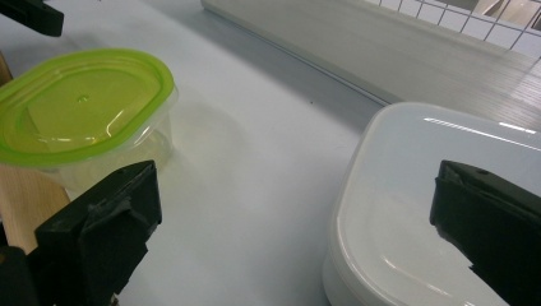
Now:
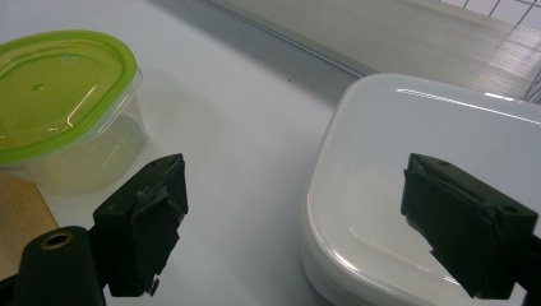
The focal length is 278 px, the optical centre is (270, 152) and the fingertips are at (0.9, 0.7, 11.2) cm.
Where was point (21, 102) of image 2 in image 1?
[64, 111]
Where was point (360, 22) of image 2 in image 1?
[383, 51]
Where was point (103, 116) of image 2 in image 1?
[140, 129]
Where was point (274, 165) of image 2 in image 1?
[295, 185]
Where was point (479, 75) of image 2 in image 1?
[501, 107]
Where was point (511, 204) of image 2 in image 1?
out of view
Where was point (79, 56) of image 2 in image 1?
[123, 73]
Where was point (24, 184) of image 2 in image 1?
[53, 186]
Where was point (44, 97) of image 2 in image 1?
[86, 108]
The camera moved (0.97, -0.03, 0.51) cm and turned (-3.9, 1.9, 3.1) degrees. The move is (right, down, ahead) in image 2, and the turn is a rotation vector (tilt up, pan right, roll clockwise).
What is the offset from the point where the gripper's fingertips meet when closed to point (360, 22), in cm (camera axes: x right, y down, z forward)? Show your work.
In image 1: (383, 51)
Lens distortion: small
Without the rotation = (383, 51) rotated by (3.9, -1.9, -3.1) degrees = (369, 25)
Disparity in x = 369 - 360 = 9 px, too small to triangulate
Depth ≈ 27.3 cm
Right of the camera = (x - centre x) * depth / focal length = (360 - 270) * 27.3 / 278 = 8.8 cm
Down from the camera = (y - centre y) * depth / focal length = (22 - 152) * 27.3 / 278 = -12.8 cm
From the fingertips = (right, down, depth) - fingertips = (8.8, -12.8, 27.3) - (0.9, 0.7, 11.2) = (7.9, -13.5, 16.1) cm
Between the fingers? no
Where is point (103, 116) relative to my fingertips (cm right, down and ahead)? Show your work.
In image 1: (140, 129)
Lens distortion: small
Without the rotation = (140, 129) rotated by (3.9, -1.9, -3.1) degrees = (126, 117)
Disparity in x = 126 - 103 = 23 px
Pixels from centre = 126 - 270 = -144 px
Depth = (focal length * move right - pixels from centre * move ahead) / disparity = (278 * 0.97 - (-144) * 0.51) / 23 = (269.66 - (-73.44)) / 23 = 343.1 / 23 = 14.9 cm
Right of the camera = (x - centre x) * depth / focal length = (103 - 270) * 14.9 / 278 = -9.0 cm
Down from the camera = (y - centre y) * depth / focal length = (116 - 152) * 14.9 / 278 = -1.9 cm
From the fingertips = (right, down, depth) - fingertips = (-9.0, -1.9, 14.9) - (0.9, 0.7, 11.2) = (-9.9, -2.6, 3.7) cm
Between the fingers? no
